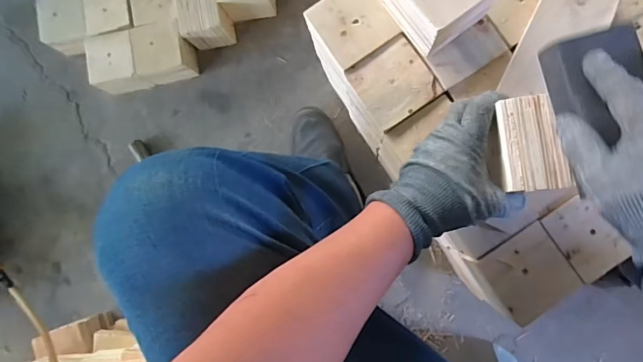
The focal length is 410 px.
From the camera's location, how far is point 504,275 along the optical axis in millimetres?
475

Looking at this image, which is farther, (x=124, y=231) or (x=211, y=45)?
(x=211, y=45)

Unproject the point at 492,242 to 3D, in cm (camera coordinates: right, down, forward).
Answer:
(20.4, 7.2, 48.2)

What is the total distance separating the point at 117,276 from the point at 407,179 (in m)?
0.262

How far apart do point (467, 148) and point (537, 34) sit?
20.5cm

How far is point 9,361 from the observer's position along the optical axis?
3.133ft

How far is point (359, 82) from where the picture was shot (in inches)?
19.97

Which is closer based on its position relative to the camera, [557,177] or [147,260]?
[147,260]

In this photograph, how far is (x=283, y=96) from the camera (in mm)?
841

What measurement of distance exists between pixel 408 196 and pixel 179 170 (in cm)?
19.9

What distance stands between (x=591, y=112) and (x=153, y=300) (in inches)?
15.06

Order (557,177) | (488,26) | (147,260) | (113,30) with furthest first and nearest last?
(113,30) > (488,26) > (557,177) > (147,260)

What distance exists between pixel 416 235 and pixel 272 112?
1.792 ft

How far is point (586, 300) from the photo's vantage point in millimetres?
742

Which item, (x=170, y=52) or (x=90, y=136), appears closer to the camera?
(x=170, y=52)

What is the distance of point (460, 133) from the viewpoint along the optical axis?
1.283 feet

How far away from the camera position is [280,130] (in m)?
0.834

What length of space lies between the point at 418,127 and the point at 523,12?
0.193 meters

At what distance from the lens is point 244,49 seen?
2.851 ft

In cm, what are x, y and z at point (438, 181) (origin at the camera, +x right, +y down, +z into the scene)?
(11.4, -0.1, 39.1)

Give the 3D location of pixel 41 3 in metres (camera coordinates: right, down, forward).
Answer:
(-0.572, -0.367, 0.883)

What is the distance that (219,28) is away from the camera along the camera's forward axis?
0.787m

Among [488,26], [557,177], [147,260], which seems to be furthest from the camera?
[488,26]
